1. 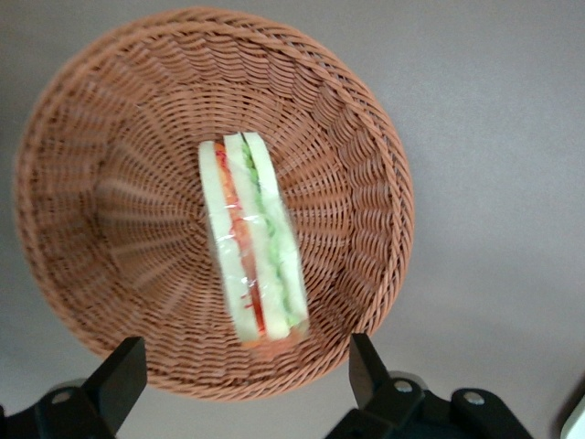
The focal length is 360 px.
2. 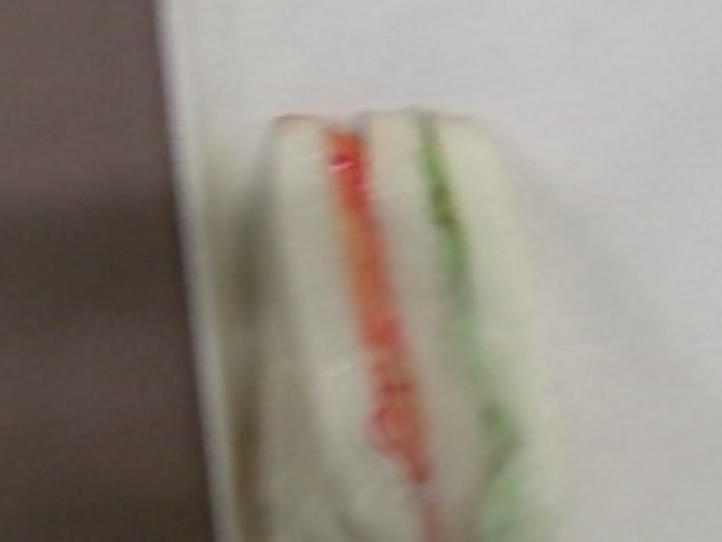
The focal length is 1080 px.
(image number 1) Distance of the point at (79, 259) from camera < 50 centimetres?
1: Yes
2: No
1
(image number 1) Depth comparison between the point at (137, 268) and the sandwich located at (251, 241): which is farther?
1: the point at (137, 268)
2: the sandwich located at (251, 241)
1
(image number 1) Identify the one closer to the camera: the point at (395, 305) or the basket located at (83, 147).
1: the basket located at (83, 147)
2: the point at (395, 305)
1
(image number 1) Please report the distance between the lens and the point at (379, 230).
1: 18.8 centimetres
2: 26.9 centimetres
2
